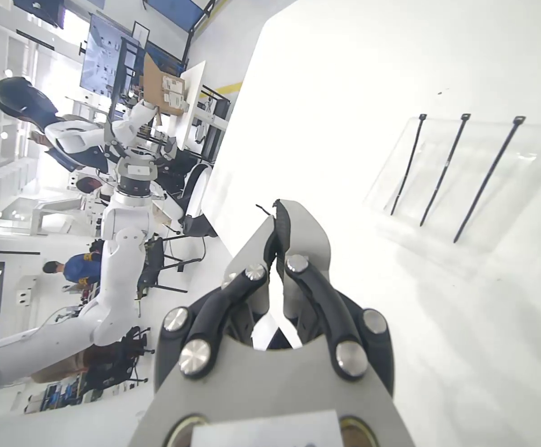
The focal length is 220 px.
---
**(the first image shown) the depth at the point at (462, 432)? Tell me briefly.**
Close to 0.15 m.

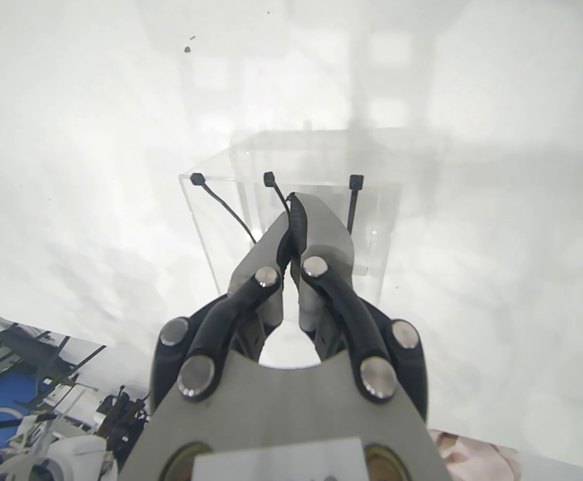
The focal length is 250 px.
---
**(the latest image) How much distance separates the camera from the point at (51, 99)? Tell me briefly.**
The point at (51, 99) sits about 0.14 m away.

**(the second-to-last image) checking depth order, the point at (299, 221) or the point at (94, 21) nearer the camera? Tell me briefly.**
The closer one is the point at (299, 221).

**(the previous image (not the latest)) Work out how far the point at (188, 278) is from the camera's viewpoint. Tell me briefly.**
Its depth is about 2.67 m.

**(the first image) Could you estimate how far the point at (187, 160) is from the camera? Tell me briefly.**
The point at (187, 160) sits about 2.19 m away.

